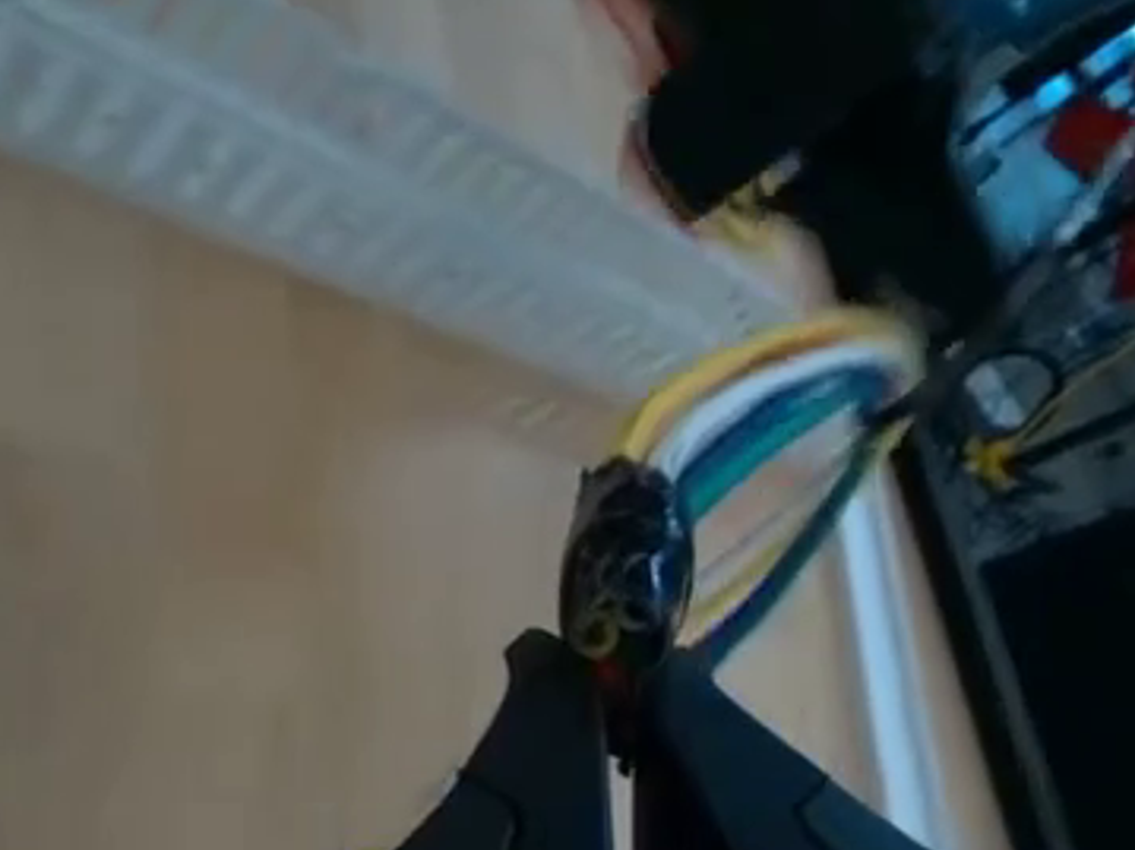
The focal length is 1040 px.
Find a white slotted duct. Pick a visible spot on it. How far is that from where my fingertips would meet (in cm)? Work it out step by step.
Where the fingertips would meet: at (603, 690), depth ≈ 10.9 cm
White slotted duct: at (121, 64), depth ≈ 24.2 cm
Forward = object depth - fingertip depth = 24.2 - 10.9 = 13.3 cm
Right of the fingertips ≈ -10.1 cm
Down from the fingertips ≈ -12.5 cm
Distance = sqrt(forward^2 + right^2 + down^2) = sqrt(13.3^2 + (-10.1)^2 + (-12.5)^2) = 20.9 cm
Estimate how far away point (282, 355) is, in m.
0.302
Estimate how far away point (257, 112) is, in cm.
25.9
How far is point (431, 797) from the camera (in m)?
0.277
